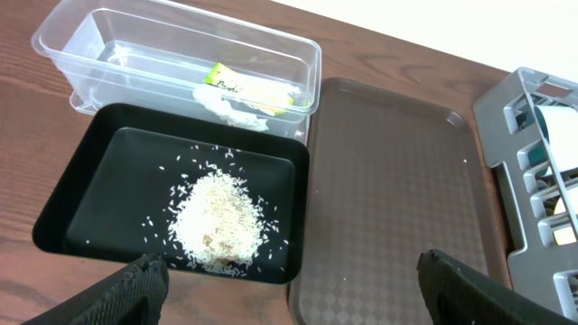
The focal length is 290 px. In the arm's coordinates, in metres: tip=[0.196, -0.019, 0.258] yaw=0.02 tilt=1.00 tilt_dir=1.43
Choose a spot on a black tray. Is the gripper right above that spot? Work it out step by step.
Black tray: pixel (111, 192)
Going straight down, the gripper lands at: (229, 310)
Offset right in the picture ≈ -0.155 m
Offset up in the picture ≈ 0.123 m
Picture right, in the arm's axes = (cos(yaw), sin(yaw)) = (cos(0.02), sin(0.02)) = (1.000, 0.020)
Picture up, in the arm's axes = (-sin(yaw), cos(yaw)) = (-0.020, 1.000)
Move = offset right × picture right + offset up × picture up = -0.155 × (1.000, 0.020) + 0.123 × (-0.020, 1.000) = (-0.157, 0.120) m
New position = tip + move = (0.196, -0.019) + (-0.157, 0.120) = (0.039, 0.101) m
Distance to move = √((-0.157)² + 0.120²) = 0.198 m
Lined up (within 0.02 m)? 0.198 ≥ 0.02, so no
